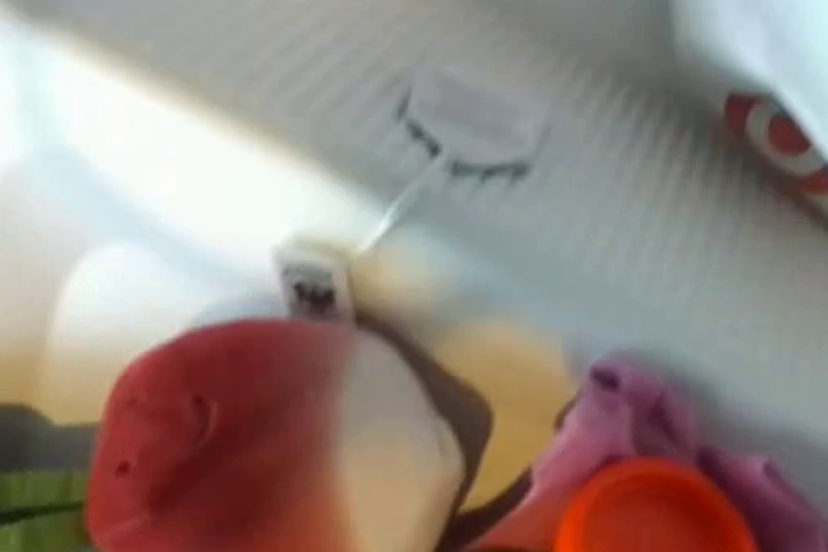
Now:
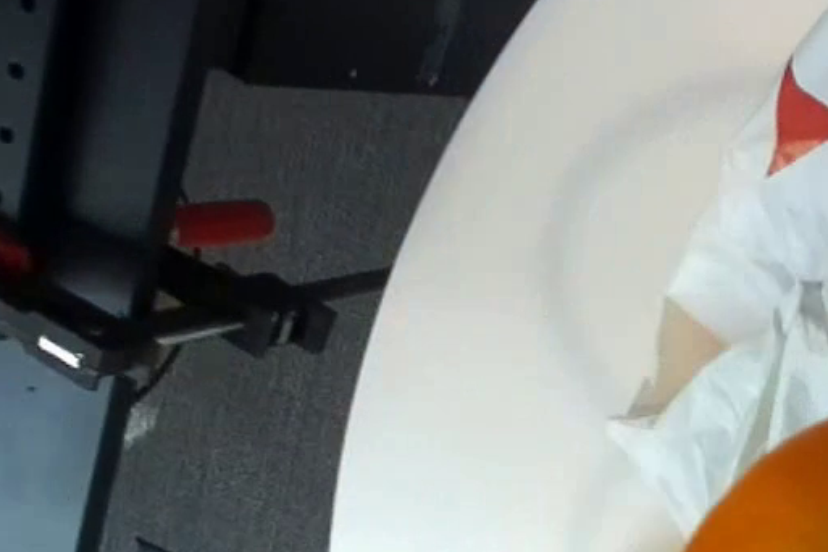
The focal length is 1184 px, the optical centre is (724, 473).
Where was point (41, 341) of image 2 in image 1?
out of view
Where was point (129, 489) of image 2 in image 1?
out of view
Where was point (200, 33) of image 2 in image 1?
out of view
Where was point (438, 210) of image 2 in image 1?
out of view
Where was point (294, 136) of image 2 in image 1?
out of view
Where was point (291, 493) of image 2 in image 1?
out of view
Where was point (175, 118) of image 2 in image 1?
out of view
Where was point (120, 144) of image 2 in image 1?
out of view
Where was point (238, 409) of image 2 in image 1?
out of view
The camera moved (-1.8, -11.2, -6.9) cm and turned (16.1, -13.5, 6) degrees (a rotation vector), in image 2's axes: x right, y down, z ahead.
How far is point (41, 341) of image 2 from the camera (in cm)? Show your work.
Match in image 1: out of view, so can't triangulate
Estimated depth ≈ 44.0 cm
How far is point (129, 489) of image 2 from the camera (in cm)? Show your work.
Match in image 1: out of view, so can't triangulate
Estimated depth ≈ 151.8 cm
